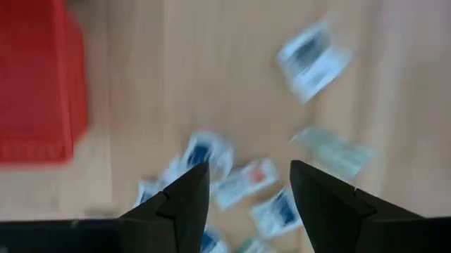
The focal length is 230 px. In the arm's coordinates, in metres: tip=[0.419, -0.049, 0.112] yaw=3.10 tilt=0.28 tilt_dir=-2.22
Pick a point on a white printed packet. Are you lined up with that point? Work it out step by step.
White printed packet: pixel (249, 180)
Going straight down, the gripper lands at: (220, 135)
Offset right in the image ≈ 0.029 m
Offset up in the image ≈ -0.045 m
Image right, in the arm's axes = (cos(yaw), sin(yaw)) = (cos(3.10), sin(3.10)) = (-0.999, 0.042)
Image up, in the arm's axes = (-sin(yaw), cos(yaw)) = (-0.042, -0.999)
Move = offset right × image right + offset up × image up = 0.029 × (-0.999, 0.042) + (-0.045) × (-0.042, -0.999) = (-0.027, 0.046) m
Goal = tip + move = (0.419, -0.049) + (-0.027, 0.046) = (0.392, -0.003) m
Distance to move = √((-0.027)² + 0.046²) = 0.053 m
Lined up (within 0.02 m)? 0.053 ≥ 0.02, so no
